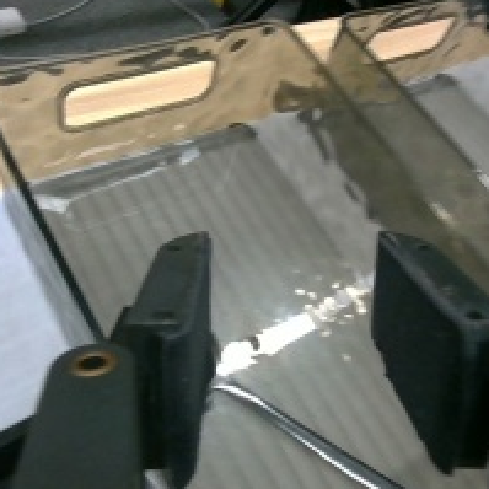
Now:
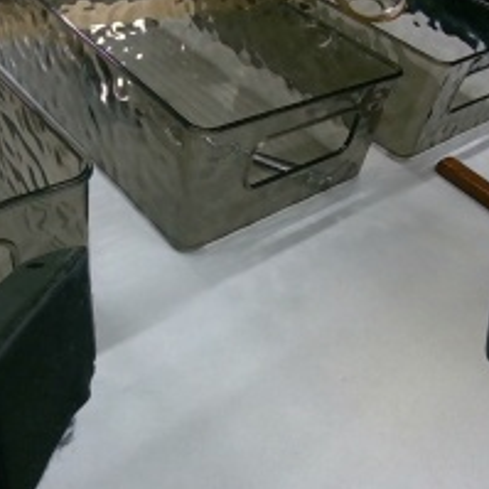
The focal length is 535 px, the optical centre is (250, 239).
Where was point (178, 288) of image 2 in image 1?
out of view
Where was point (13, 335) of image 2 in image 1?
on the gripper
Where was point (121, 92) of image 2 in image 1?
out of view
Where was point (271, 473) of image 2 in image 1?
out of view
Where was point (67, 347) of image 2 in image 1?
on the gripper
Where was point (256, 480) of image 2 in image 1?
out of view
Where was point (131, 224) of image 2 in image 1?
out of view
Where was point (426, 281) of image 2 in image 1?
out of view
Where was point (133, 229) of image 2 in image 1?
out of view
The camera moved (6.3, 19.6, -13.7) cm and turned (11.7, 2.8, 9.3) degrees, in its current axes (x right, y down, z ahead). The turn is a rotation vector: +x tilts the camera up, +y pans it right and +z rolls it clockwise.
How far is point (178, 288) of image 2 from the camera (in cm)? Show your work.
Match in image 1: out of view, so can't triangulate
Depth ≈ 26.3 cm
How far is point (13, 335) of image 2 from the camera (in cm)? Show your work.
Match in image 1: it moves with the camera, so can't triangulate
Depth ≈ 6.8 cm
